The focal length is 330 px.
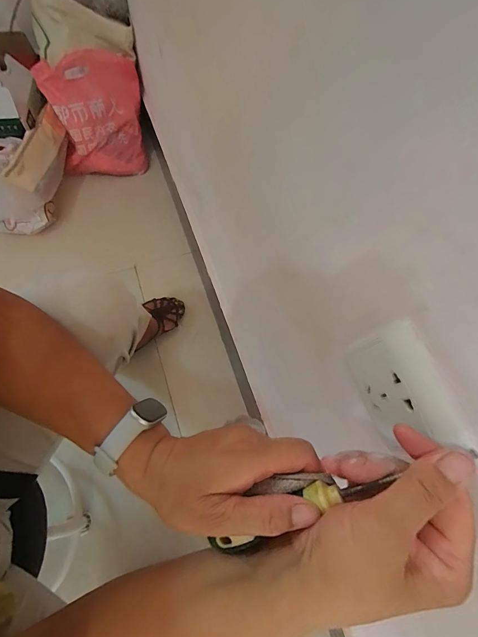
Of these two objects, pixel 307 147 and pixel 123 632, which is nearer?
pixel 123 632

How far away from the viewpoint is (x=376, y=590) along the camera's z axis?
16.6 cm

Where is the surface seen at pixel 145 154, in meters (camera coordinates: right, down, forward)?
(-0.282, -0.486, 0.945)

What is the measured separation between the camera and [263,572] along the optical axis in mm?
194

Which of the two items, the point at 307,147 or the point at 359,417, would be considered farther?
the point at 307,147

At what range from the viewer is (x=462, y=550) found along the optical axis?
17.6 centimetres

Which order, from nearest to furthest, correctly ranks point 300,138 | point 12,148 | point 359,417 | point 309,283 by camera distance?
point 359,417, point 309,283, point 300,138, point 12,148

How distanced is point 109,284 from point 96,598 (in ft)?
2.21

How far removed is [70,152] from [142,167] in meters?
0.20

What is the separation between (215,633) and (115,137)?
39.90 inches

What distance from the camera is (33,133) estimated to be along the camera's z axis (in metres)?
0.74

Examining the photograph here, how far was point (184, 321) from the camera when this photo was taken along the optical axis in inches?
30.66

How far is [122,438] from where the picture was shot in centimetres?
22.2

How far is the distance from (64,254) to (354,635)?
36.82 inches

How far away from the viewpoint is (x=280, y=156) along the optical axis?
667 millimetres

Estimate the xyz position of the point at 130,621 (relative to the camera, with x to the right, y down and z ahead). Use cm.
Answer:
(-7.3, 20.2, 20.8)

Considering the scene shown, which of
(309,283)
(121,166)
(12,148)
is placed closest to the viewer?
(309,283)

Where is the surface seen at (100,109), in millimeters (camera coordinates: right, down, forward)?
(-360, -536, 807)

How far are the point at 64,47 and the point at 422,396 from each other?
3.565ft

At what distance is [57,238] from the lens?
32.07 inches

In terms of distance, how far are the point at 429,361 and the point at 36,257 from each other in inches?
35.21

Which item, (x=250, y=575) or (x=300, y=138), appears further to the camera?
(x=300, y=138)

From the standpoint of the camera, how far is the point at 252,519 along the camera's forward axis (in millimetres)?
190
